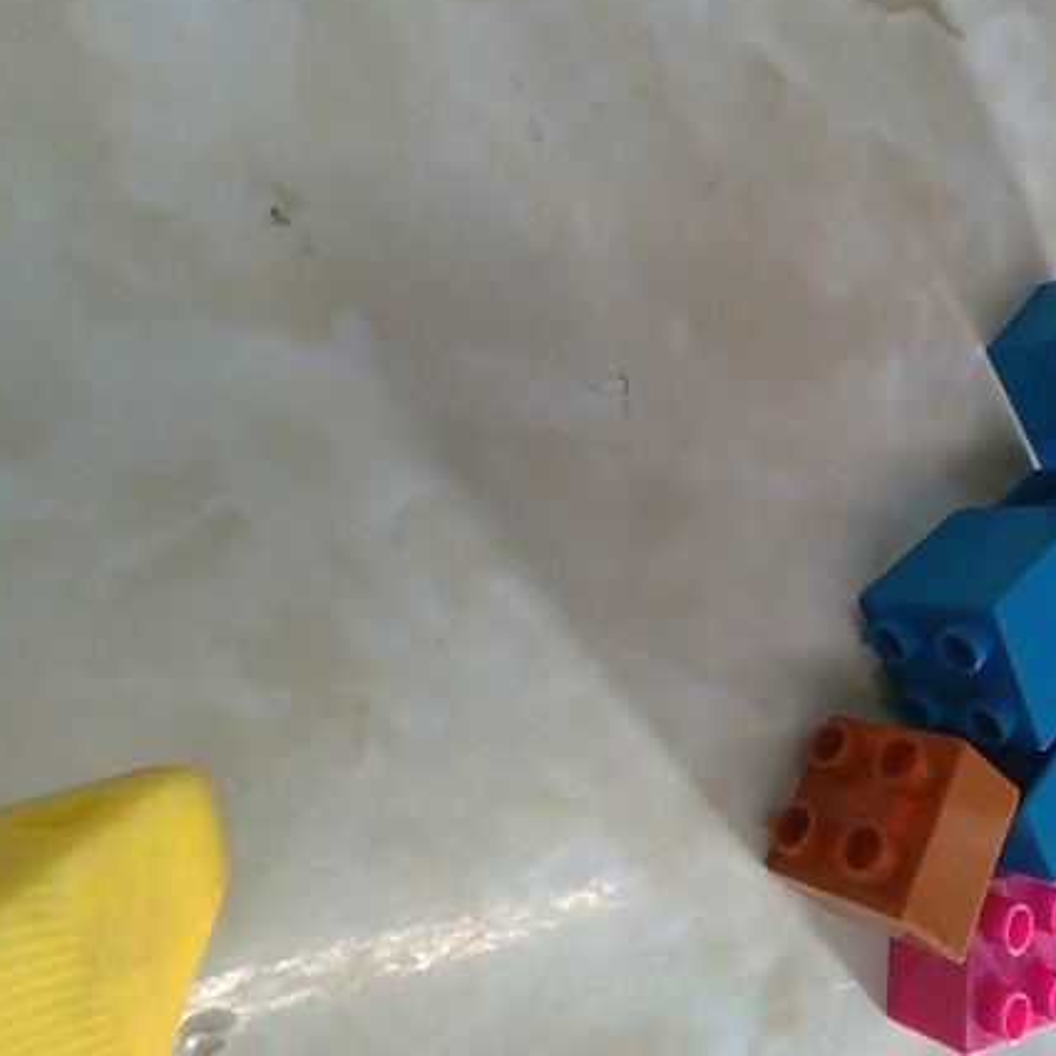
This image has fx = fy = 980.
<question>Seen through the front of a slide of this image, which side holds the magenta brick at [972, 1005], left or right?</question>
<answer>right</answer>
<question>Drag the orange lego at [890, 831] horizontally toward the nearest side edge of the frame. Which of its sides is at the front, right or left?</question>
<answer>right</answer>
